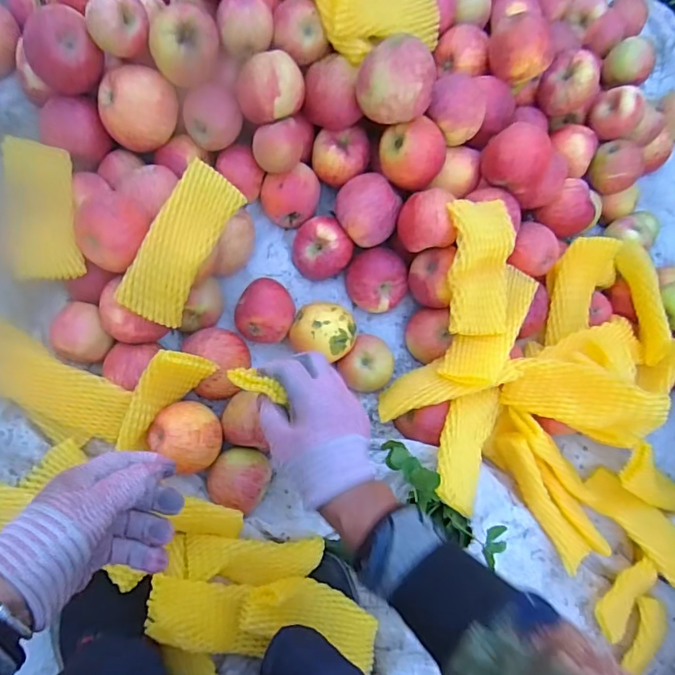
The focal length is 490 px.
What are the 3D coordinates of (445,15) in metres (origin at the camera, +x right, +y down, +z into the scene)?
(0.120, -0.363, 0.584)

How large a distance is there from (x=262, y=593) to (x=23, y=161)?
1.587ft

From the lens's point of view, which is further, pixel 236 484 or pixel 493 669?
pixel 236 484

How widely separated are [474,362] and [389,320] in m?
0.13

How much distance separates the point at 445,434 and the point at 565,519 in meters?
0.18

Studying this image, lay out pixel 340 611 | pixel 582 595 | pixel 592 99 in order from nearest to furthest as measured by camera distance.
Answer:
pixel 340 611
pixel 582 595
pixel 592 99

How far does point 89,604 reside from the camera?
18.46 inches

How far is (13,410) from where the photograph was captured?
0.48 meters

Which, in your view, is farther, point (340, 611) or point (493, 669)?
point (340, 611)

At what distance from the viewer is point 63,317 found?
49.2cm

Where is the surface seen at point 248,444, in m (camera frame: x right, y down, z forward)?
(-0.096, 0.115, 0.518)

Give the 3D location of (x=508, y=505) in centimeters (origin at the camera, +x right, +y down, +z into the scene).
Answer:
(18.8, 18.6, 55.0)

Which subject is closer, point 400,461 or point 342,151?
point 400,461

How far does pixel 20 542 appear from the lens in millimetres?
274

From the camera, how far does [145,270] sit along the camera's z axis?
0.47 m

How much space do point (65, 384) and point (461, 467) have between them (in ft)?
1.35

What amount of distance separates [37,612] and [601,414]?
50.9 cm

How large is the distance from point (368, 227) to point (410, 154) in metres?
0.09

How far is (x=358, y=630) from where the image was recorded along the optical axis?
521mm

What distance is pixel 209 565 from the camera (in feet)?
1.58

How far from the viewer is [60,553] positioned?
28.0 centimetres

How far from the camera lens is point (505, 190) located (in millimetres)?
569

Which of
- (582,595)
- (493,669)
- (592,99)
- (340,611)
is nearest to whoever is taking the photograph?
(493,669)
